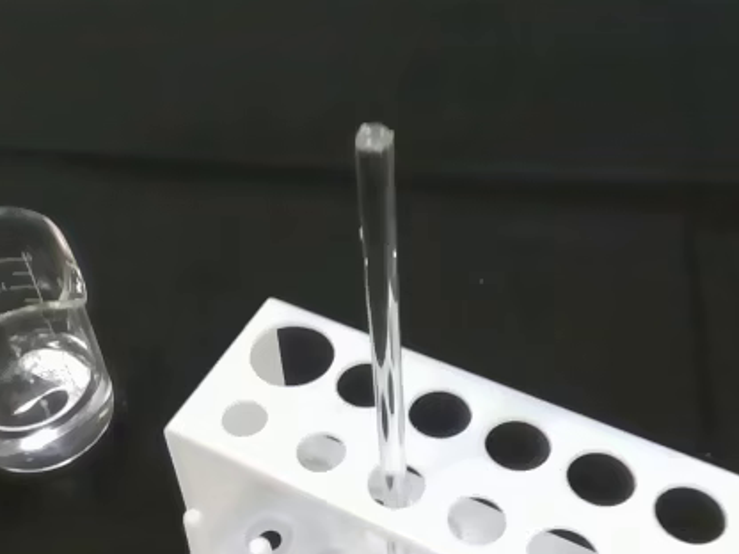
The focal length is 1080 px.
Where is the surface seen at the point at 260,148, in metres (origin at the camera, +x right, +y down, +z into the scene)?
(-0.062, -0.073, 0.613)

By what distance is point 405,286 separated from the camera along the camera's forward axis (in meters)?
0.53

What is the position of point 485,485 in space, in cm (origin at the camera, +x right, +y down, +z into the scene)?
(3.7, 6.7, 35.0)

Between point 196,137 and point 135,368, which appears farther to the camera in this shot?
point 196,137

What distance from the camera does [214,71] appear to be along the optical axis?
0.67m

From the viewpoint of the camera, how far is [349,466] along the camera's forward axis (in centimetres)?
35.7

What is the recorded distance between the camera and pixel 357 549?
366 millimetres

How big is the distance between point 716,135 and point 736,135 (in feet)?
0.03

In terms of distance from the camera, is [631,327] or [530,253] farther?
[530,253]

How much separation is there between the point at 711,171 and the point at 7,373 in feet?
1.22

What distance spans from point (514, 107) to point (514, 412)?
29.8 cm

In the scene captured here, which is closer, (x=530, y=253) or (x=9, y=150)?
(x=530, y=253)

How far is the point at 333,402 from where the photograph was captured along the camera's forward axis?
14.81 inches

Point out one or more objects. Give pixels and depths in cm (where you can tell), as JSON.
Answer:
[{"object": "white test tube rack", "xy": [521, 549], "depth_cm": 33.3}, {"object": "beaker", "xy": [2, 343]}, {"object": "glass rod", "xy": [381, 338]}]

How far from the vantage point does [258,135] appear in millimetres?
621

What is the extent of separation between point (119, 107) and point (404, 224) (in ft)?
0.65

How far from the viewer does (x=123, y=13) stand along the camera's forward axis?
0.71m

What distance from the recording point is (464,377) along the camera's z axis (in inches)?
15.08
